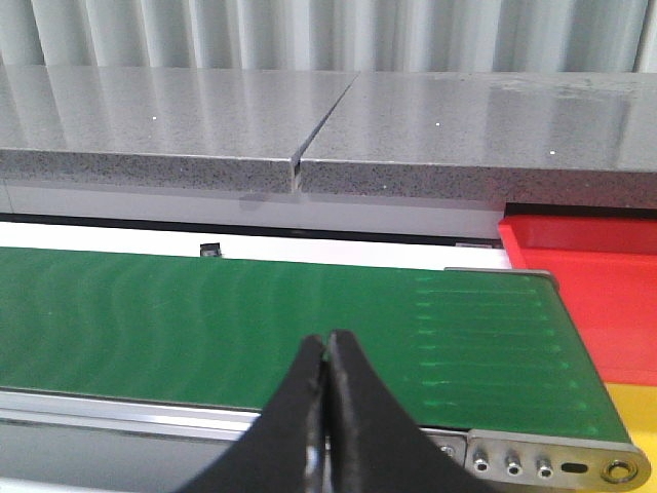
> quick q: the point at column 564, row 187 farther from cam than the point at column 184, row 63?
no
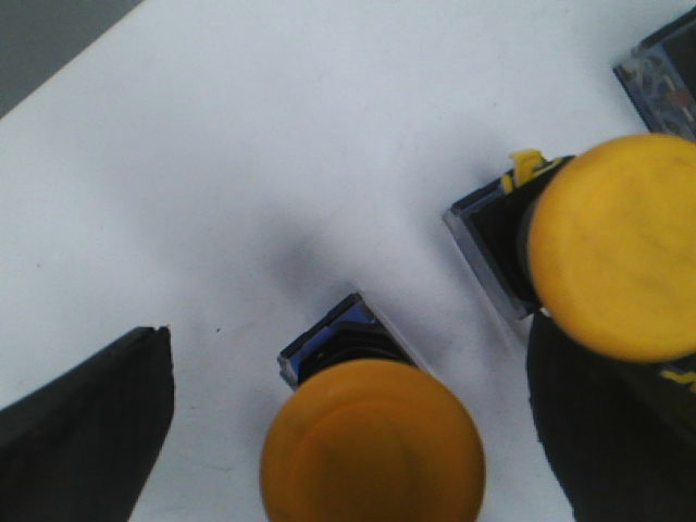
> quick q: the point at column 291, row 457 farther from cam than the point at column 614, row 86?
no
